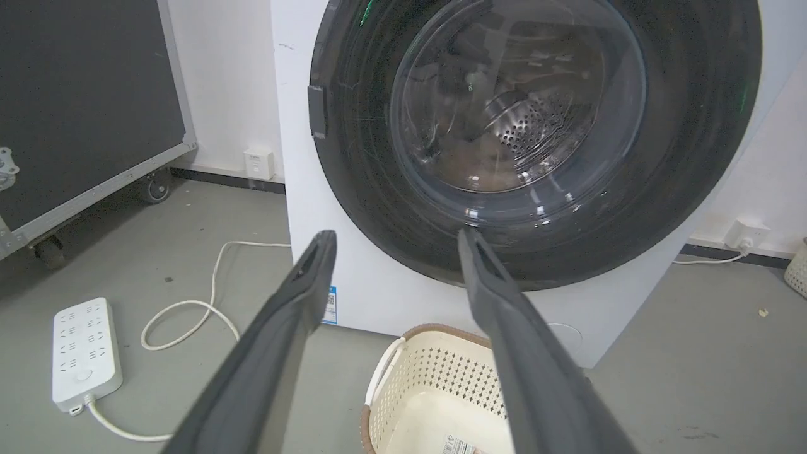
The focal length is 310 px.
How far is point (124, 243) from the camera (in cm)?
84.7
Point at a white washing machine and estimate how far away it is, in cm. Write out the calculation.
Location: (545, 122)
Opposite edges: (286, 183), (721, 183)
Span in pixels = 721 - 286 = 435 px
Real span ≈ 56.0 cm
Depth = focal length · real span / span in pixels = 310 · 56.0 / 435 = 39.9 cm
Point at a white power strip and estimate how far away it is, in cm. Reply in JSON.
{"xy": [88, 376], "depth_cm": 50.3}
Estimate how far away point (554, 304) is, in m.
0.529
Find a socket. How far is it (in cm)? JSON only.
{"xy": [738, 234], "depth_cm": 95.6}
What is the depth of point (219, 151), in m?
1.104
